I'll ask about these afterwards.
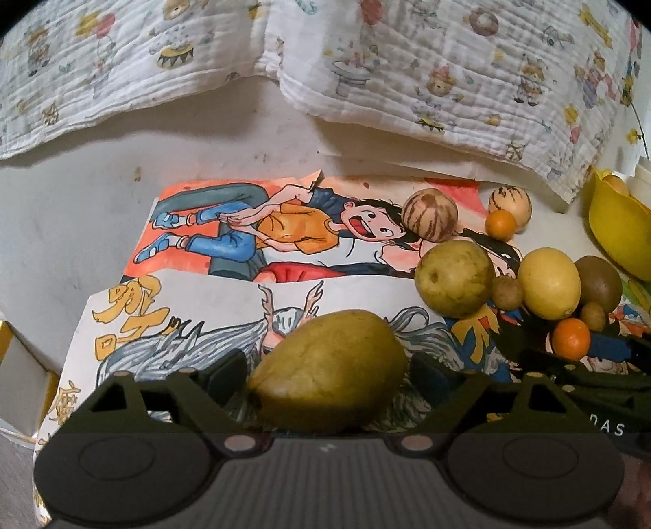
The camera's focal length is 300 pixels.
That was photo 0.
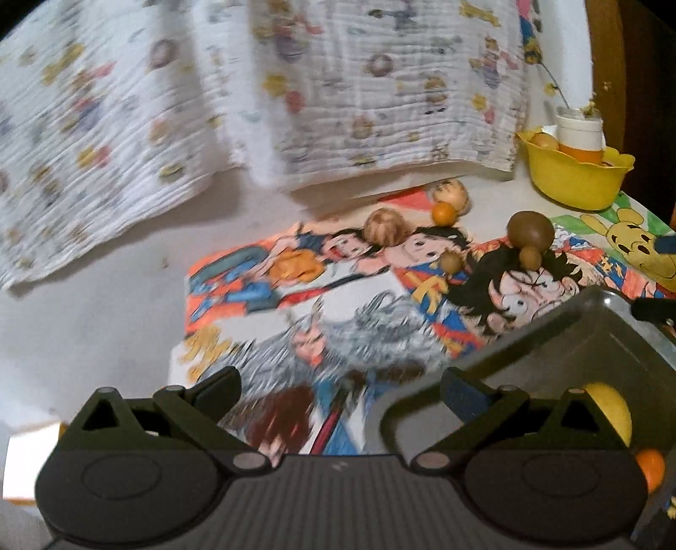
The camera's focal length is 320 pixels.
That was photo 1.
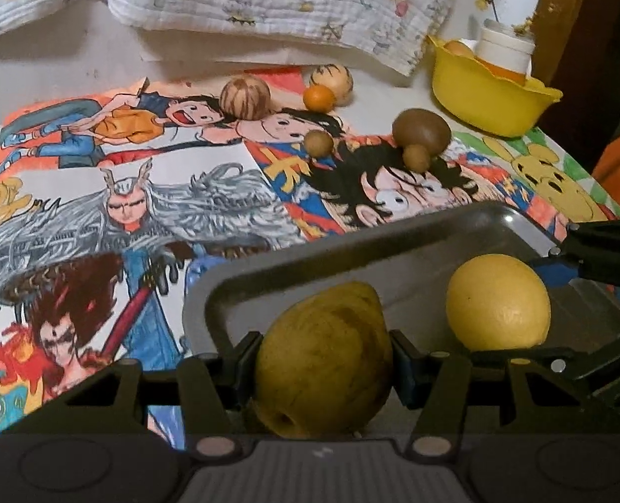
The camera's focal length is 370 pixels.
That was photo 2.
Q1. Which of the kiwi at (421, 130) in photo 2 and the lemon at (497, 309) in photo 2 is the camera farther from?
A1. the kiwi

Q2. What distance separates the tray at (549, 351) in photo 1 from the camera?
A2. 230 mm

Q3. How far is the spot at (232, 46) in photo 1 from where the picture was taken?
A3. 230 mm

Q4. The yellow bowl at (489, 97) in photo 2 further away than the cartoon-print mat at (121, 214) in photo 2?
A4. yes

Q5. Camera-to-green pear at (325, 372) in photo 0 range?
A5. 107 mm

